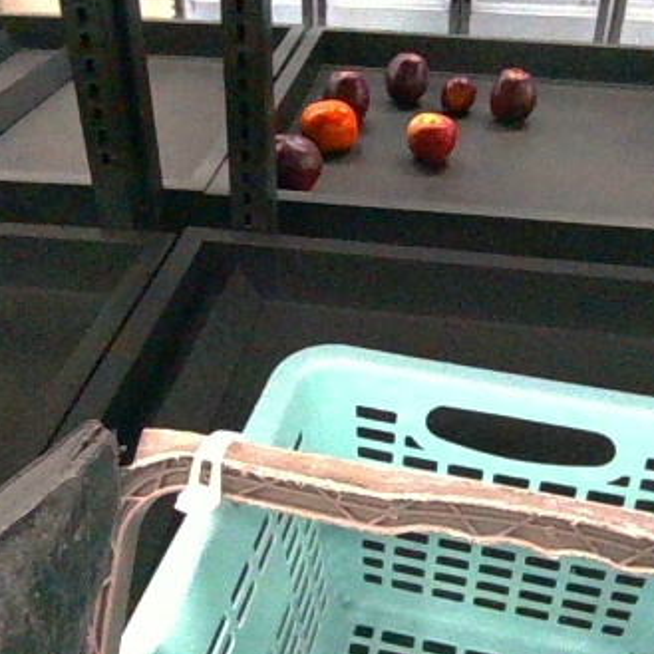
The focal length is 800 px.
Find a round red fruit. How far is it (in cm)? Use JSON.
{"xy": [430, 138], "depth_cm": 118.3}
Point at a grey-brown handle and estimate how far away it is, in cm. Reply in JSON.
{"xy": [525, 515], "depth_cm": 23.9}
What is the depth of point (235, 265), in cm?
83.9
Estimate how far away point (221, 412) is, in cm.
70.8
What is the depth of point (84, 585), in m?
0.088
